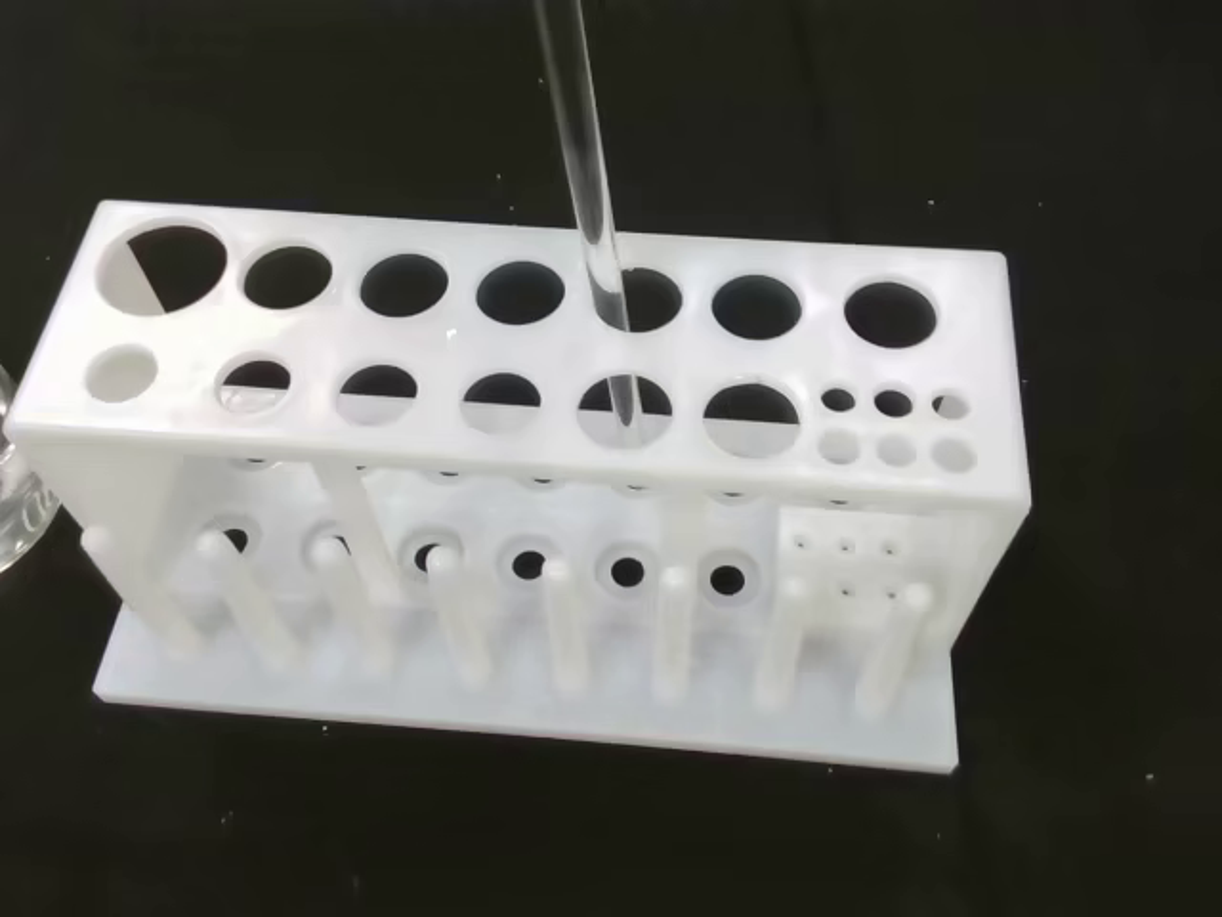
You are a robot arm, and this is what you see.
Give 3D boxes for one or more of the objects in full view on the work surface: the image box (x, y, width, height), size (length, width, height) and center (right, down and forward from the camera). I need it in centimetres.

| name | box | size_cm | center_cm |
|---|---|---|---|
| white test tube rack | [8, 203, 1021, 569] | [24.9, 15.6, 8.9] | [-3.1, -1.6, 31.5] |

